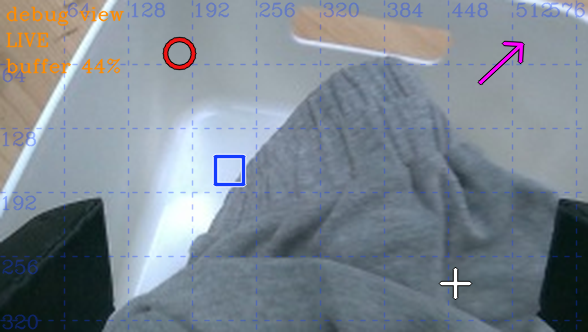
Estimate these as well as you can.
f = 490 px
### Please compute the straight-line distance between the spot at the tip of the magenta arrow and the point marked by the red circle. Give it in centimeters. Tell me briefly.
Close to 15.1 centimetres.

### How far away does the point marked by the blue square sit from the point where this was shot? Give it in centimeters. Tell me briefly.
Roughly 25.7 centimetres from the viewpoint.

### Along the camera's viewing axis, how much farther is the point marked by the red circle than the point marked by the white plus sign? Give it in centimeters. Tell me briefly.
Looks like 3.5 centimetres.

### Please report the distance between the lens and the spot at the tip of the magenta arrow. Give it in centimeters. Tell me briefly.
About 20.8 centimetres.

